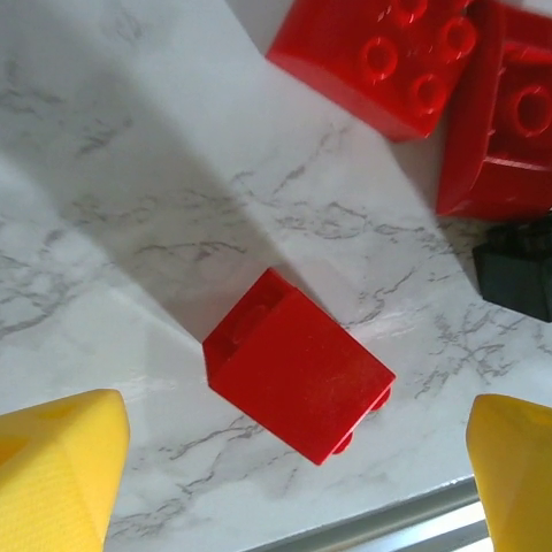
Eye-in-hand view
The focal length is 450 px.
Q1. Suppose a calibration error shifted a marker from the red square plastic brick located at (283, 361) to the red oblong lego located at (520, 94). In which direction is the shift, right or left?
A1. Right.

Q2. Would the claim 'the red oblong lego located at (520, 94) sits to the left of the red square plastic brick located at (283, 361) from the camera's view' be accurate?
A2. No.

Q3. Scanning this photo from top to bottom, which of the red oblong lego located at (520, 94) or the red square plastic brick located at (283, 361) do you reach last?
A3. The red square plastic brick.

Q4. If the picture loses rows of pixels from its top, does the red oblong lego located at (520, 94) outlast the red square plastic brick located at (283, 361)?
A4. No.

